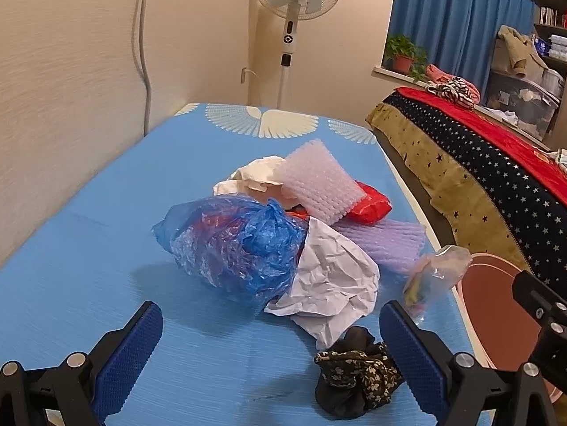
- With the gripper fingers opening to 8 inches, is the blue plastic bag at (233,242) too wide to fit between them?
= No.
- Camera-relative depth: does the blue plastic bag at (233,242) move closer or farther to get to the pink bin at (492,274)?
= farther
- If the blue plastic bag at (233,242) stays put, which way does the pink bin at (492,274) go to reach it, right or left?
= left
